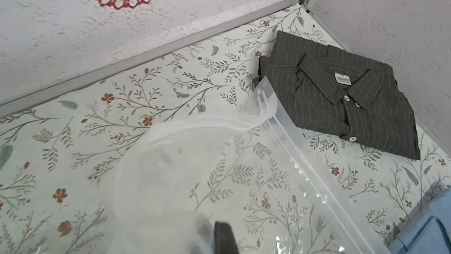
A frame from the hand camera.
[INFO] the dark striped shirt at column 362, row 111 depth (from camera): 47 cm
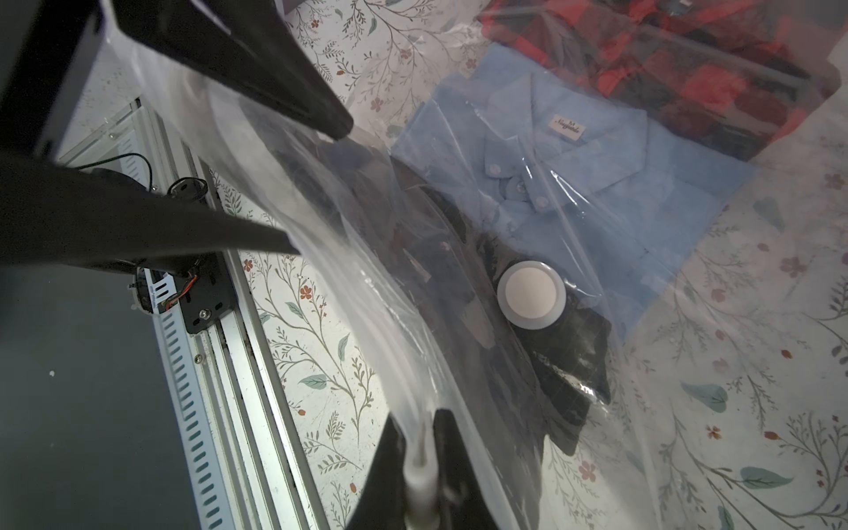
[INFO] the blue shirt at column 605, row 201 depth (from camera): 28 cm
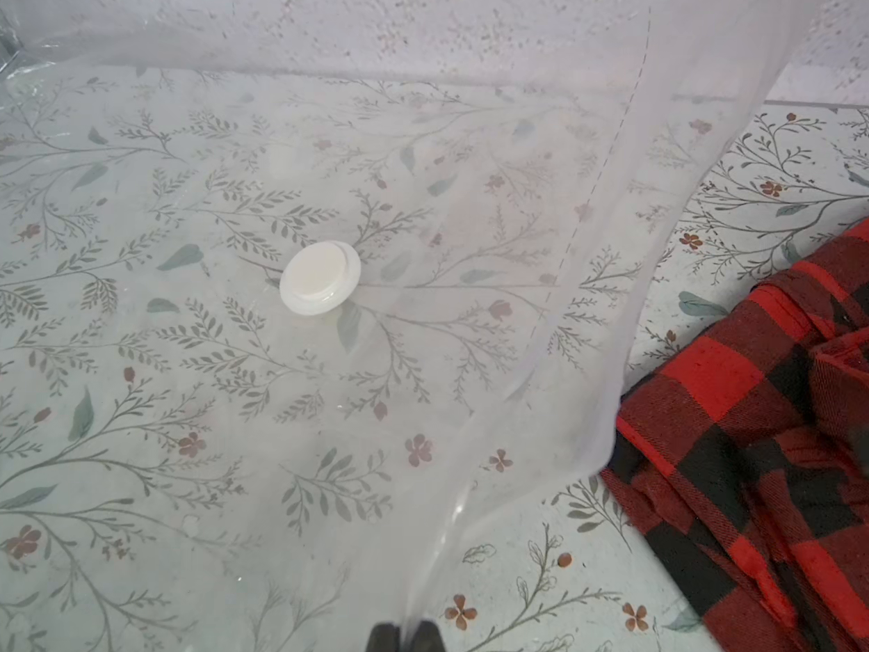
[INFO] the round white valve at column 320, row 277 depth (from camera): 31 cm
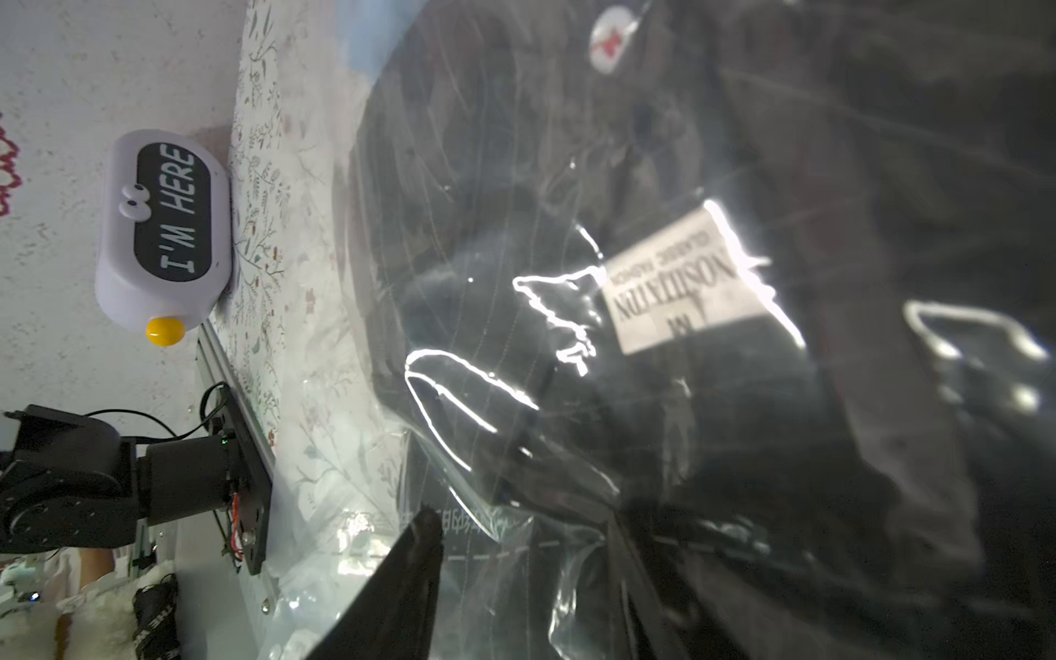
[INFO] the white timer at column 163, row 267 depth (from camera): 38 cm
